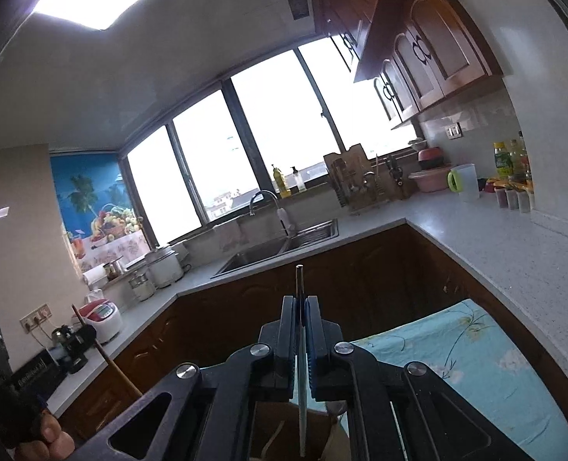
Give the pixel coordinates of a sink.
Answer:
[276, 246]

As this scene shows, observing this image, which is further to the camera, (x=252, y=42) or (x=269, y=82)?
(x=269, y=82)

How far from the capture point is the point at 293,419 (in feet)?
0.708

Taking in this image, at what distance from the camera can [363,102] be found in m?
1.578

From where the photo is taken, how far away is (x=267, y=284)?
49.56 inches

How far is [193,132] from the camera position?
1.915m

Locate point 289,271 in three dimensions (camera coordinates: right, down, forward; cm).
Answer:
(2.6, 21.1, 121.9)

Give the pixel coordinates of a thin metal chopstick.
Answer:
(299, 277)

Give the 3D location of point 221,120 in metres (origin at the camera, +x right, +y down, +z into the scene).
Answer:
(-0.546, -0.946, 1.844)

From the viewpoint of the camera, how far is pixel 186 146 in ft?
6.410

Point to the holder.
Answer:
[269, 436]

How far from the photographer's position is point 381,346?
42.9 centimetres

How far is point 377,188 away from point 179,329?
4.970 ft

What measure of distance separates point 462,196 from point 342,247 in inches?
25.27

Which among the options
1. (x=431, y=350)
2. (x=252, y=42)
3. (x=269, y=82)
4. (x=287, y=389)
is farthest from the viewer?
(x=269, y=82)

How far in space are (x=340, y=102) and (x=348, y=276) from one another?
131.6cm

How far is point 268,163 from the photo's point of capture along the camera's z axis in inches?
72.23

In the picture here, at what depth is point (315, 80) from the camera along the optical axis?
5.312ft

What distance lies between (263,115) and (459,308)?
184.0 cm

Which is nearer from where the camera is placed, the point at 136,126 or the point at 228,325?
the point at 228,325
